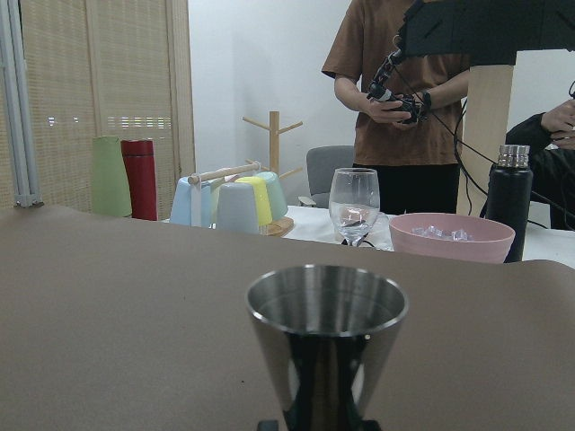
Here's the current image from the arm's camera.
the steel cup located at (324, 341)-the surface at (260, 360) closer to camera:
the steel cup located at (324, 341)
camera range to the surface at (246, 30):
252.6 cm
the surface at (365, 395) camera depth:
12.2 cm
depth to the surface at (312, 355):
10.6 cm
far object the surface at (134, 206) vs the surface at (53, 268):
the surface at (134, 206)
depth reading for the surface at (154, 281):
43.5 cm
